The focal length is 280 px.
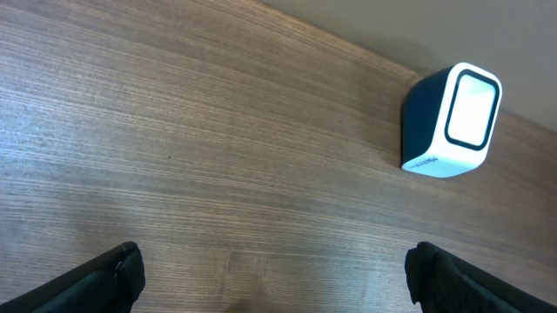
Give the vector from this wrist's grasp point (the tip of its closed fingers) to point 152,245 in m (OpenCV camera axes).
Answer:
(-0.107, 0.041, 0.145)

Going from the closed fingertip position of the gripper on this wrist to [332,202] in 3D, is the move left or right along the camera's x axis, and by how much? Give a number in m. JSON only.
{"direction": "right", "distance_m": 0.060}

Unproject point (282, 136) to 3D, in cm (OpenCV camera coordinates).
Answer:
(0.4, -2.4, 30.8)

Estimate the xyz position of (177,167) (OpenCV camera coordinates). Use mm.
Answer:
(-94, 9, 260)

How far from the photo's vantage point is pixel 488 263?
15.25 inches

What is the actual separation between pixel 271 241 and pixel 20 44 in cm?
27.7

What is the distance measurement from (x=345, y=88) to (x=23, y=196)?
335 millimetres

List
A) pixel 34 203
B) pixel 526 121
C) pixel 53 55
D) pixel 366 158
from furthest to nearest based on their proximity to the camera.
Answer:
1. pixel 526 121
2. pixel 366 158
3. pixel 53 55
4. pixel 34 203

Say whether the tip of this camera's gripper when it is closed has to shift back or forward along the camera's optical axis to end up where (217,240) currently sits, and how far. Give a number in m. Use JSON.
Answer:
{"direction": "forward", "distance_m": 0.165}

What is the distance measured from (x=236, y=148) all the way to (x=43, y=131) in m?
0.160

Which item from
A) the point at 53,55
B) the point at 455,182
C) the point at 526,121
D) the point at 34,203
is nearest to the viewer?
the point at 34,203

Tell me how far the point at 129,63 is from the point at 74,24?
0.055 m

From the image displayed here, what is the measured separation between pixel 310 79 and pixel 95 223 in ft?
0.859

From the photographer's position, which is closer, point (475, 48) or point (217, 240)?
point (217, 240)

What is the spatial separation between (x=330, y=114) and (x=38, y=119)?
281mm

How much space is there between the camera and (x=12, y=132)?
220 millimetres

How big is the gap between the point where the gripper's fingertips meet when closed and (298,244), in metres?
0.203

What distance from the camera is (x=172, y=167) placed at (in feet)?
0.850

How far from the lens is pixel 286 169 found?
0.302 meters

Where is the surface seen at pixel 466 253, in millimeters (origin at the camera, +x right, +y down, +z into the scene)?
(251, 128, 375)

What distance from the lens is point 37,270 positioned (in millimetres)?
209

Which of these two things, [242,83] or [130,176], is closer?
[130,176]

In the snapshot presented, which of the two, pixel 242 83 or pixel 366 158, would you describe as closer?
pixel 242 83

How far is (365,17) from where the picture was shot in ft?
1.116

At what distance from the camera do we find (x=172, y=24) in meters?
0.287

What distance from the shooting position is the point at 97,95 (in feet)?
0.813

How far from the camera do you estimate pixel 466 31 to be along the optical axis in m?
0.339
